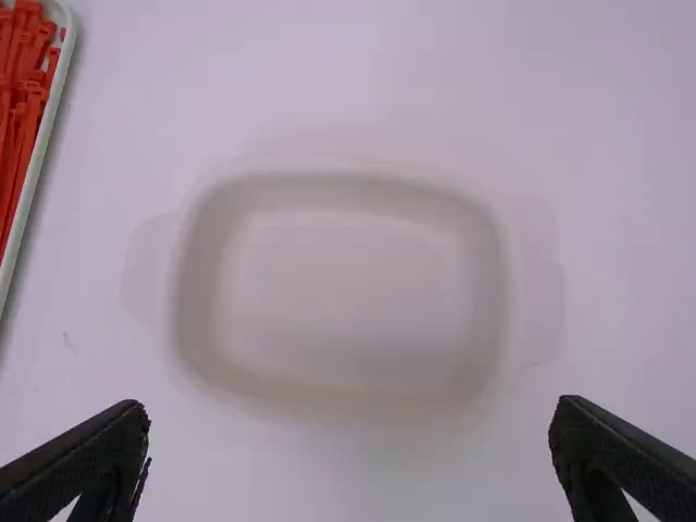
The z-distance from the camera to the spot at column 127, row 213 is 28.7 cm.
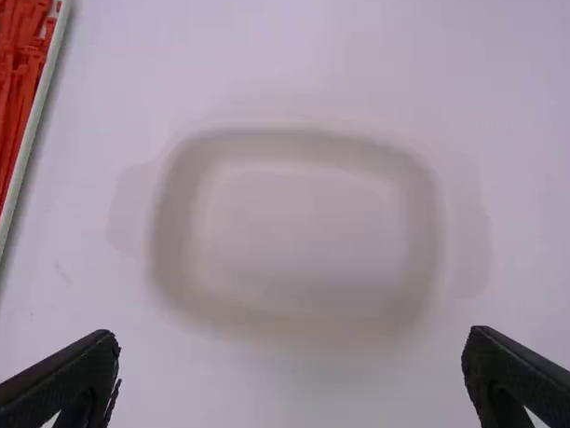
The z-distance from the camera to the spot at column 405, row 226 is 25.6 cm.
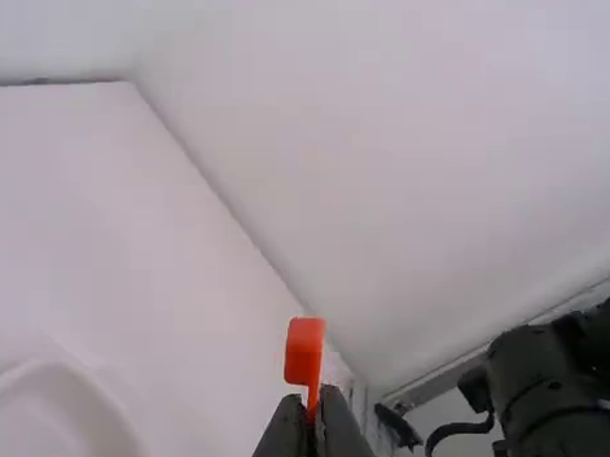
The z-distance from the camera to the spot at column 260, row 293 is 85.8 cm.
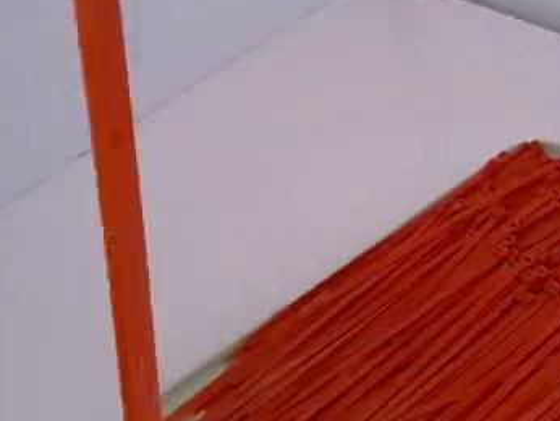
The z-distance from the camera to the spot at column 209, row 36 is 78.4 cm.
